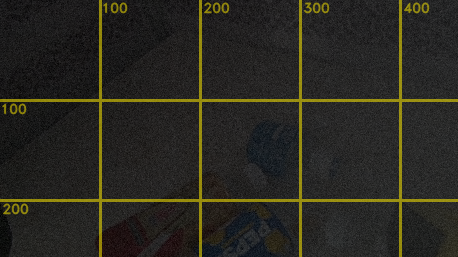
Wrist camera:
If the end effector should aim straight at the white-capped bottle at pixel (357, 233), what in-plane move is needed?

Right by 139mm, down by 200mm.

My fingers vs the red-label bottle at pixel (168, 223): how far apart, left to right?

Left by 28mm.

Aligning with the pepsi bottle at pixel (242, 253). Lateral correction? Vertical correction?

Right by 39mm, down by 212mm.

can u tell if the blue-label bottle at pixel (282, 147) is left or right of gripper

Right.

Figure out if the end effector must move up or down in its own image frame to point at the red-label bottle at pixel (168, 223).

Down.

